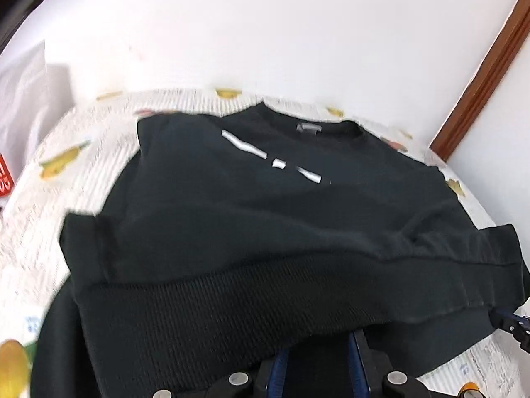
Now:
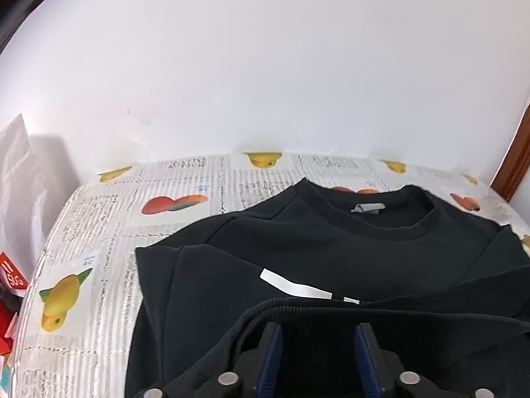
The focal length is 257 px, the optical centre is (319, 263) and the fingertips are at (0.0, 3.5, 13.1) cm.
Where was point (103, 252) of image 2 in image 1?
[100, 133]
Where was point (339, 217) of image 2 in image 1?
[283, 126]
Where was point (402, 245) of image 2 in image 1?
[330, 151]
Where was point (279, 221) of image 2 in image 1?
[236, 122]
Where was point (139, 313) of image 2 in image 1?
[126, 162]
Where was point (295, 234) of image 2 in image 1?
[248, 129]
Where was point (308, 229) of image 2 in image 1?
[257, 128]
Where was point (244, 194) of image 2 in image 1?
[210, 112]
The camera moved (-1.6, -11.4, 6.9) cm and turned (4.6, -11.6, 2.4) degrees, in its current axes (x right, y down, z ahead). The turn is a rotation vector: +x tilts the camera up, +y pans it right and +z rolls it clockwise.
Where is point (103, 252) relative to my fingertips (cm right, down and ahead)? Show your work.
Same point in image 1: (100, 133)
Lens distortion: too large to triangulate
Depth by eye ≈ 18.6 cm
Right of the camera ≈ -21.4 cm
Down from the camera ≈ -1.1 cm
From the fingertips = (right, down, depth) − fingertips = (-21.4, -1.1, 18.6) − (0.0, 3.5, 13.1) = (-21.4, -4.6, 5.5) cm
If I closed now, would that point be between the fingertips? no
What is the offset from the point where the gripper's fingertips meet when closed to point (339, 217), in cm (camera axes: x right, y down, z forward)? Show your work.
Same point in image 1: (283, 126)
Lens distortion: too large to triangulate
Depth by eye ≈ 26.0 cm
Right of the camera = (x − centre x) × depth / focal length = (339 − 319) × 26.0 / 257 = 2.0 cm
Down from the camera = (y − centre y) × depth / focal length = (217 − 263) × 26.0 / 257 = -4.7 cm
From the fingertips = (right, down, depth) − fingertips = (2.0, -4.7, 26.0) − (0.0, 3.5, 13.1) = (2.0, -8.2, 12.9) cm
If I closed now, would that point be between the fingertips? no
